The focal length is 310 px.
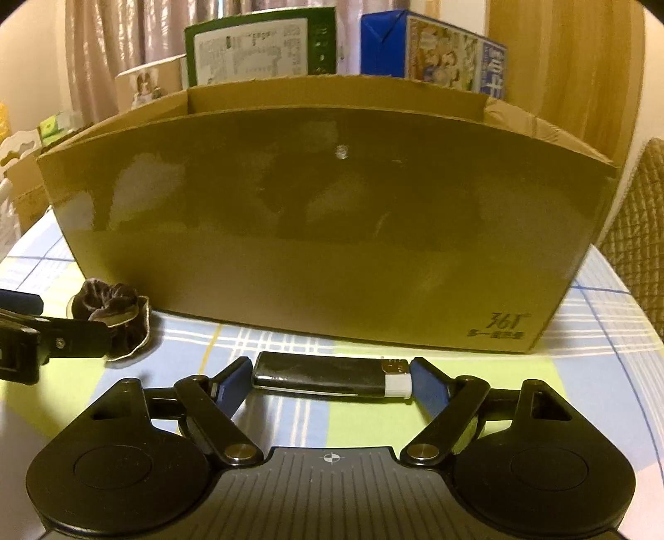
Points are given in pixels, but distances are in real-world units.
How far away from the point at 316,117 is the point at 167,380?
0.517ft

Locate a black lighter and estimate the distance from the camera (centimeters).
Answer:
(324,376), 14.0 centimeters

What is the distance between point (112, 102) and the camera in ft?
3.78

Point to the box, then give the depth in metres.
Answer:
(332, 233), 0.133 metres

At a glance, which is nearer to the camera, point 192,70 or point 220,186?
point 220,186

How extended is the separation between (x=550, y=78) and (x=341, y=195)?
2.277 ft

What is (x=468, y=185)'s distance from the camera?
4.24 inches

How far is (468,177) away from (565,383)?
14.9 cm

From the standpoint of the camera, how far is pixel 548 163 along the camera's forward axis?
0.307 feet

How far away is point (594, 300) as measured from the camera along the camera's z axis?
0.680 ft

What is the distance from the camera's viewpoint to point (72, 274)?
0.23 meters

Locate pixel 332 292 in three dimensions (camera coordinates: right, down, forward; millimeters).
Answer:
(0, 3, 156)

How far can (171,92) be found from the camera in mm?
353

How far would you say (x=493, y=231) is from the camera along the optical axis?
0.389 ft

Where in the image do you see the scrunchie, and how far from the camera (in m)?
(120,316), 0.158 m

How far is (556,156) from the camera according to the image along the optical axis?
0.09m

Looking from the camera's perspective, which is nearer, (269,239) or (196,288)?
(269,239)

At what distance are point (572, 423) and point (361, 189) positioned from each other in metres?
0.11

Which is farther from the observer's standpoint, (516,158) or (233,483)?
(516,158)

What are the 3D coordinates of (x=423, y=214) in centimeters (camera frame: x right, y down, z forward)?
(3.7, -2.9, 12.0)
